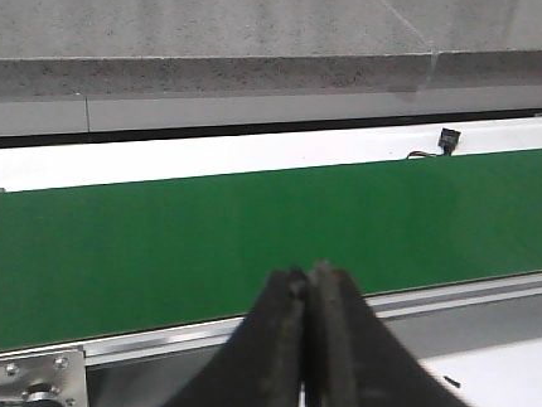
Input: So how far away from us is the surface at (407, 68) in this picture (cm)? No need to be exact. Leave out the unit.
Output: 69
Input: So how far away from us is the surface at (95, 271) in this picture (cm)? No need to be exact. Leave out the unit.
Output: 41
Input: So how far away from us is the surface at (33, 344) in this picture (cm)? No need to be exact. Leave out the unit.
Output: 36
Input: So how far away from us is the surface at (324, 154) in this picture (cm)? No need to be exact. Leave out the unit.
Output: 67
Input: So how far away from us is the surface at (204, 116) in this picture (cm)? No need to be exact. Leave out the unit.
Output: 68
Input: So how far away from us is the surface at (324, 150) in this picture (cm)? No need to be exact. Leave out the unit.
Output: 68
